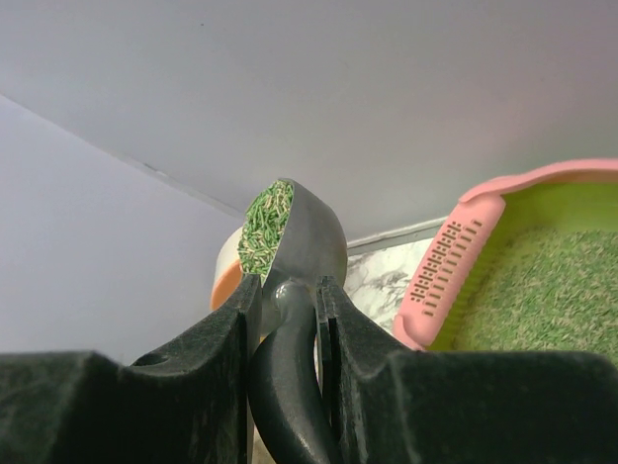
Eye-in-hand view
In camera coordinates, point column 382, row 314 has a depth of 706 millimetres.
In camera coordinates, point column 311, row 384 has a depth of 104 millimetres.
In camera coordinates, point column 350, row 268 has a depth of 880 millimetres.
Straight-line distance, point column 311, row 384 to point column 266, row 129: 606 millimetres.
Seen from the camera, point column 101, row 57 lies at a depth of 646 millimetres.
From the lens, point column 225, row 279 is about 747 millimetres away.
